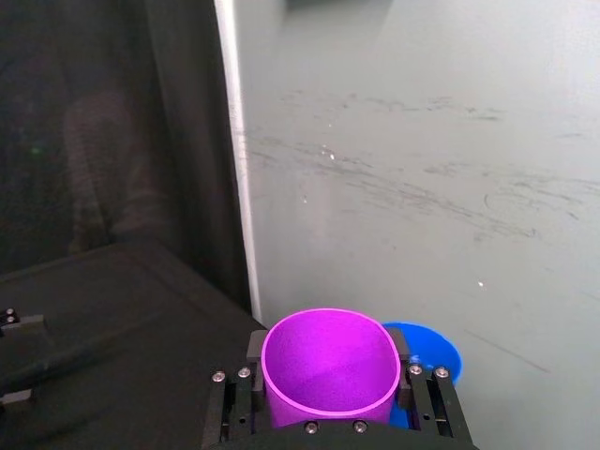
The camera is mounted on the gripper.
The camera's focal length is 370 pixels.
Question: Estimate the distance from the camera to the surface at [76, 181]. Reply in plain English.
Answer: The estimated depth of the surface at [76, 181] from the camera is 73.4 centimetres.

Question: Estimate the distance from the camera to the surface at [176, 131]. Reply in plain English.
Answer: The estimated depth of the surface at [176, 131] from the camera is 86.1 centimetres.

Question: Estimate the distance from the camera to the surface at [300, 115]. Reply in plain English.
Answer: The estimated depth of the surface at [300, 115] from the camera is 76.5 centimetres.

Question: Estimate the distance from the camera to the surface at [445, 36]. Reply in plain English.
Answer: The estimated depth of the surface at [445, 36] from the camera is 49.0 centimetres.

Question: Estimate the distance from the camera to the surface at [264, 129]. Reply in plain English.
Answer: The estimated depth of the surface at [264, 129] from the camera is 88.1 centimetres.

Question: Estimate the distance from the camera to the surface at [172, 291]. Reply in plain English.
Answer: The estimated depth of the surface at [172, 291] from the camera is 62.5 centimetres.

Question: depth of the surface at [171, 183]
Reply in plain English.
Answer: Measured from the camera, the surface at [171, 183] is 88.5 centimetres away.

